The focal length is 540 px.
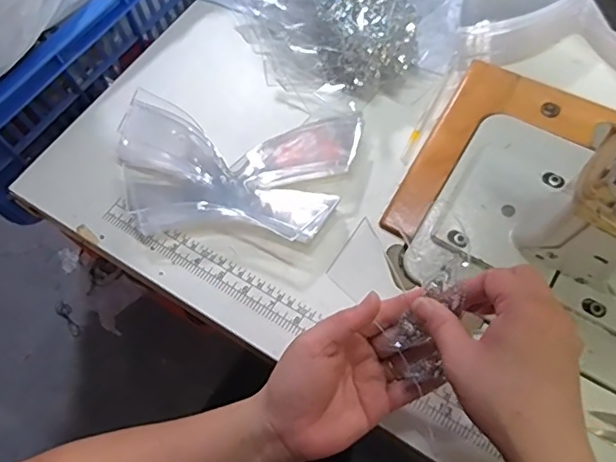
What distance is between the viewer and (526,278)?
32.6 cm

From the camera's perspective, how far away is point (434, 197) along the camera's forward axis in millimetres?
472

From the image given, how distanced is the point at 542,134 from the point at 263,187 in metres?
0.248

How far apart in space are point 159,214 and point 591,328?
1.199 ft

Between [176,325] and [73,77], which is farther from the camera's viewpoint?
[176,325]

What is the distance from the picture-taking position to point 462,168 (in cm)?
47.4

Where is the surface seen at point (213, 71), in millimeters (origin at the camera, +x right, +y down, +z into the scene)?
(-99, -165, 561)

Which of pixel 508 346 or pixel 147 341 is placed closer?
pixel 508 346

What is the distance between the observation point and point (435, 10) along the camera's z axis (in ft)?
1.843

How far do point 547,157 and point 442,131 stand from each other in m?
0.092

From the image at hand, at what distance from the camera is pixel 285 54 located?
1.848 ft

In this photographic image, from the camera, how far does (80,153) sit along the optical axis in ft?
1.696

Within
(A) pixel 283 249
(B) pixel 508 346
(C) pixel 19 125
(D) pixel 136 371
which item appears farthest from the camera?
(D) pixel 136 371

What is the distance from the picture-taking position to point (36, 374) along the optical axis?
3.913ft

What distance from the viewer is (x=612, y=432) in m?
0.388

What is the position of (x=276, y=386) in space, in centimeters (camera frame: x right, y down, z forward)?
(-2.0, 10.2, 35.3)

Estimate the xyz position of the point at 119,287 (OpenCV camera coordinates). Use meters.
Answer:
(-0.371, 0.111, 1.062)

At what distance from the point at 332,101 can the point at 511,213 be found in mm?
202

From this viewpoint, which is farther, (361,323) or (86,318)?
(86,318)

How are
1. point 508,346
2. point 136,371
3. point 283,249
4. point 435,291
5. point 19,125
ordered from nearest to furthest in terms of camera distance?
point 508,346 → point 435,291 → point 283,249 → point 19,125 → point 136,371

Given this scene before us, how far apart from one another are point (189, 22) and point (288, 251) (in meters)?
0.307

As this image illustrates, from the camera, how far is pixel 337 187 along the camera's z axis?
488mm

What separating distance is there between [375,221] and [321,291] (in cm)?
8.1
